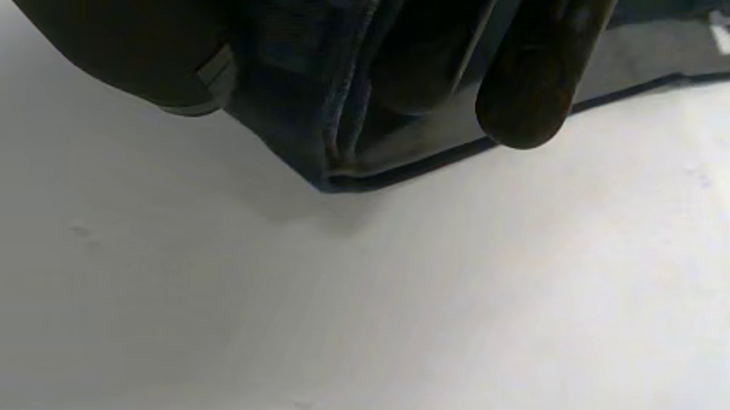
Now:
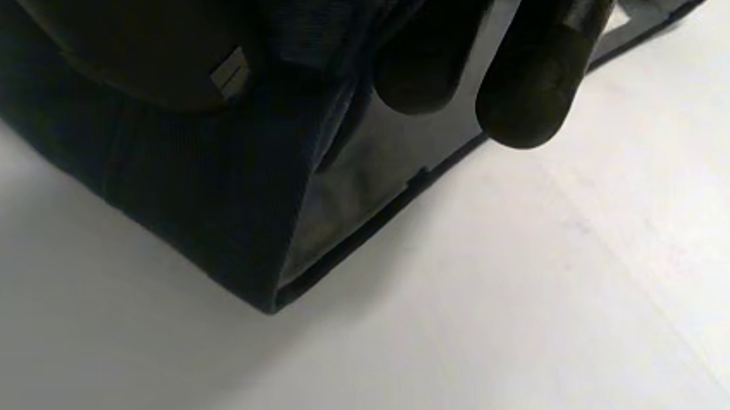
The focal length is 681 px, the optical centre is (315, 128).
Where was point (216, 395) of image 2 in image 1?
[364, 214]
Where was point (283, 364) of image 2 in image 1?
[418, 208]
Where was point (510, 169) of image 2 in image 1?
[657, 110]
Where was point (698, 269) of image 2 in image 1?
out of view
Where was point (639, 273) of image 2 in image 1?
out of view
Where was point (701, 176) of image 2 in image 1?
out of view
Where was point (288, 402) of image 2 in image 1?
[415, 237]
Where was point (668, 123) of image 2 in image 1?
out of view
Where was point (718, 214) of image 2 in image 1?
out of view
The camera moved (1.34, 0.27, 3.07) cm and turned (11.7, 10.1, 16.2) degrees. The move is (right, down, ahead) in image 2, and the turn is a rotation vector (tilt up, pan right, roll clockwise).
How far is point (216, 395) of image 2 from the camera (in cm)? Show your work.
Match in image 1: (364, 214)
Lens distortion: small
Corrected for the turn = (364, 214) rotated by (-11.7, -10.1, -16.2) degrees = (288, 359)
Disparity in x = 288 - 216 = 72 px
Pixels from centre = 288 - 315 = -27 px
Depth = (focal length × move right - pixels from centre × move ahead) / disparity = (681 × 1.34 - (-27) × 3.07) / 72 = (912.54 - (-82.89)) / 72 = 995.43 / 72 = 13.8 cm
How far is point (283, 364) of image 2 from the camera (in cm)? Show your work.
Match in image 1: (418, 208)
Lens distortion: small
Corrected for the turn = (418, 208) rotated by (-11.7, -10.1, -16.2) degrees = (339, 334)
Disparity in x = 339 - 283 = 56 px
Pixels from centre = 339 - 315 = 24 px
Depth = (focal length × move right - pixels from centre × move ahead) / disparity = (681 × 1.34 - 24 × 3.07) / 56 = (912.54 - 73.68) / 56 = 838.86 / 56 = 15.0 cm
